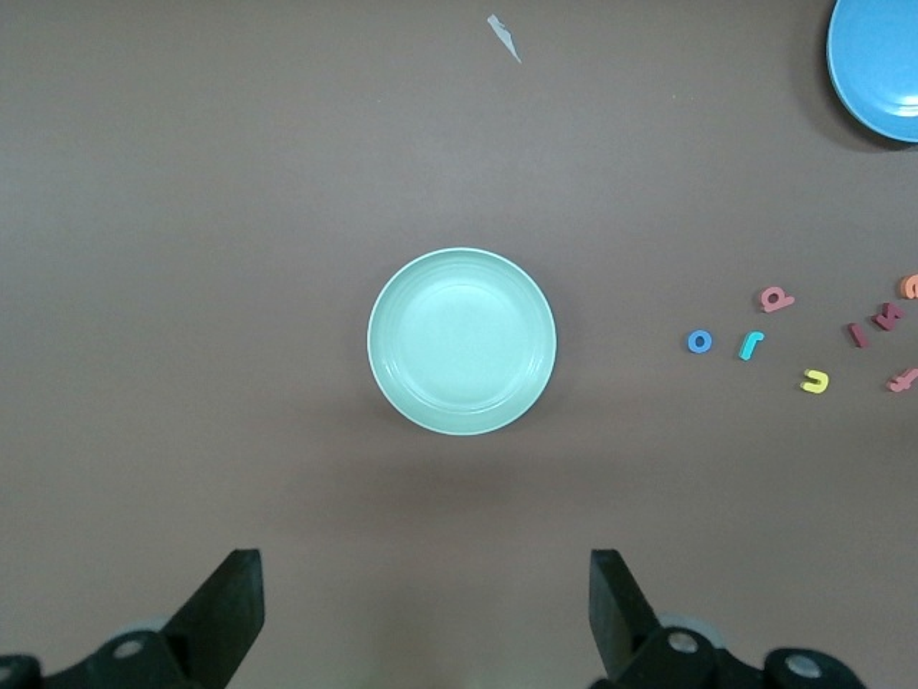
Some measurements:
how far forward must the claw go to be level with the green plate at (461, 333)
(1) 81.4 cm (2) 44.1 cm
(2)
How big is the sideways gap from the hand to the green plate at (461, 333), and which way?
Right by 0.7 cm
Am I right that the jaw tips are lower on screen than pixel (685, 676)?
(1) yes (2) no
(2)
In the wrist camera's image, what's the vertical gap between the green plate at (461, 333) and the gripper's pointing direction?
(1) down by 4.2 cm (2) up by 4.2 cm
(2)
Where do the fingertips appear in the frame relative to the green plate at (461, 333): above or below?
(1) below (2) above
(1)
